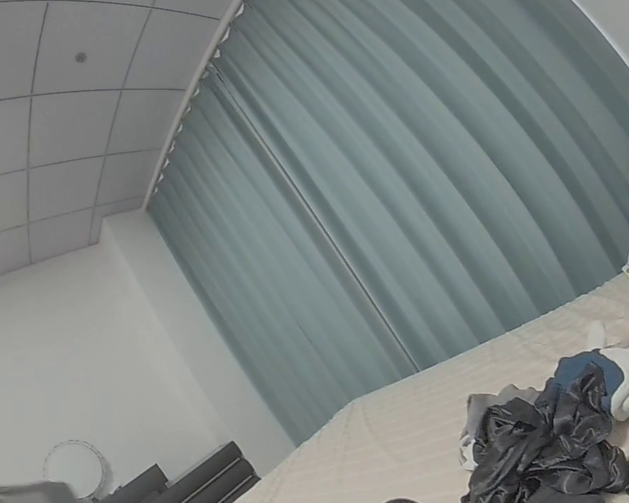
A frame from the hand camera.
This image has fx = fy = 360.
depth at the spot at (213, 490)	8 ft
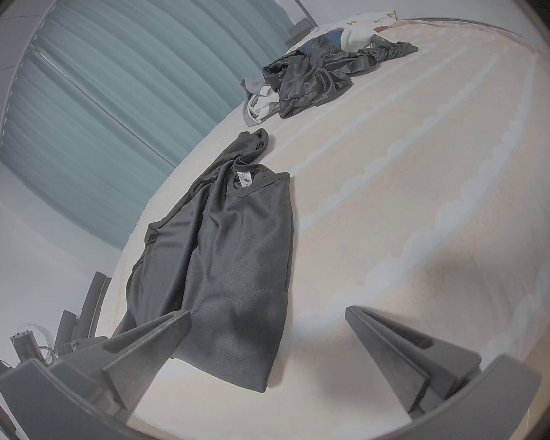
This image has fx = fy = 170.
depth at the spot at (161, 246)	1 ft
